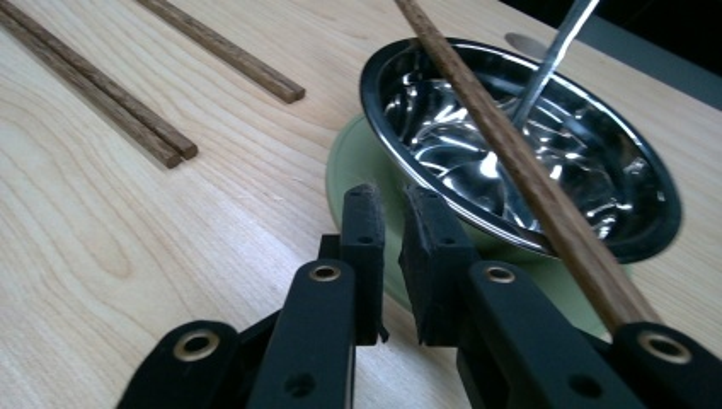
Depth estimate for the thin metal utensil handle located at column 559, row 51, please. Tell me briefly. -> Looks like 20 cm.
Straight-line distance, the thin metal utensil handle located at column 559, row 51 to the spot at column 494, row 118? Tell me briefly. -> Close to 10 cm.
how far past the spot at column 494, row 118 is the spot at column 43, row 23, depth-wise
Tell me briefly. -> Estimated 8 cm.
what depth is the spot at column 441, row 258 at
Answer in a sentence. -> The spot at column 441, row 258 sits about 8 cm away.
Estimate, in the real 3D scene, the distance from the spot at column 377, row 360 to the spot at column 79, row 23. Answer in a sentence. -> That's roughly 25 cm.
Could you check if the spot at column 377, row 360 is closer to the camera than 20 cm? -> yes
What distance is the spot at column 67, row 280 from the camera at? Answer in a sentence. -> The depth is 12 cm.
